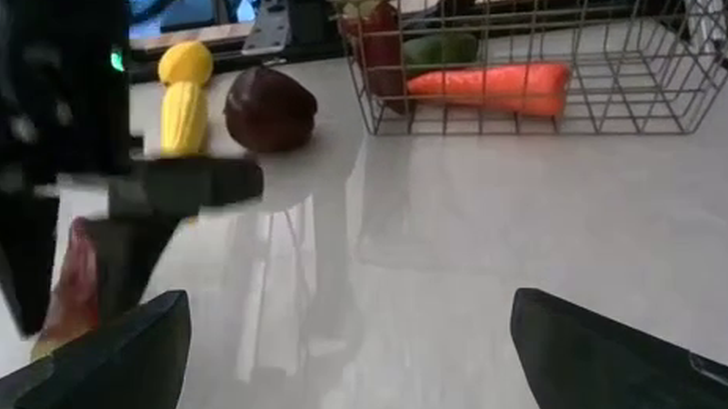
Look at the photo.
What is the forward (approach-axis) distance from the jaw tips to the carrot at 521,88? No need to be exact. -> 30 centimeters.
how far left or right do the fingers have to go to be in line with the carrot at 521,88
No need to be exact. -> Right 15 centimeters.
